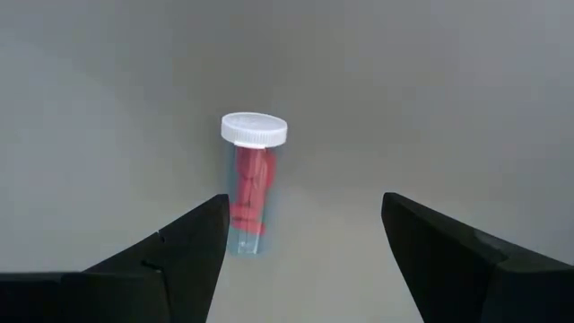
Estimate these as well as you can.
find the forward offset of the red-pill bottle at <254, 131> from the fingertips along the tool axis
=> 14 millimeters
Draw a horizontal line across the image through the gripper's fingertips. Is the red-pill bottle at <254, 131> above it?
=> yes
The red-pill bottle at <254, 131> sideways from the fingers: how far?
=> 22 millimeters to the left
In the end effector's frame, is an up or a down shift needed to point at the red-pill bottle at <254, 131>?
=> up
